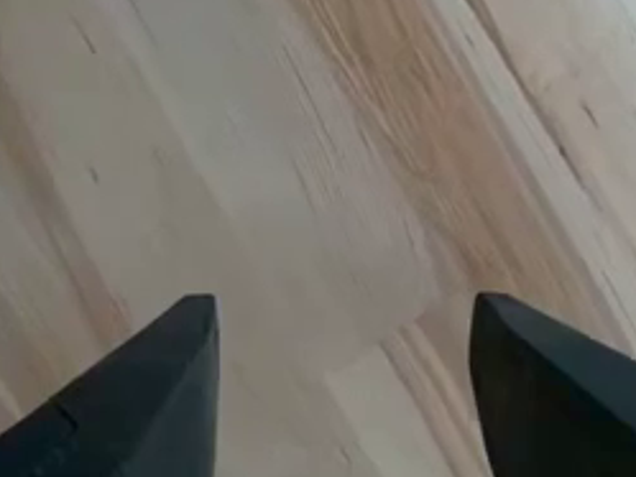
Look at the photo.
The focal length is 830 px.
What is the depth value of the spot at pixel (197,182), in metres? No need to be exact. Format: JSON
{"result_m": 0.21}
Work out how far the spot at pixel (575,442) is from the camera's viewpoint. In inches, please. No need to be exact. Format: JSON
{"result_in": 3}
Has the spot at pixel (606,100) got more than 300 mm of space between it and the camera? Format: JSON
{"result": false}
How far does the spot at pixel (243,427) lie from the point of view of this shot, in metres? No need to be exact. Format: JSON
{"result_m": 0.21}
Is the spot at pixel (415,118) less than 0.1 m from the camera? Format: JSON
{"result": false}
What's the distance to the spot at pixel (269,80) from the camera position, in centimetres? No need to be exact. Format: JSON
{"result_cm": 22}
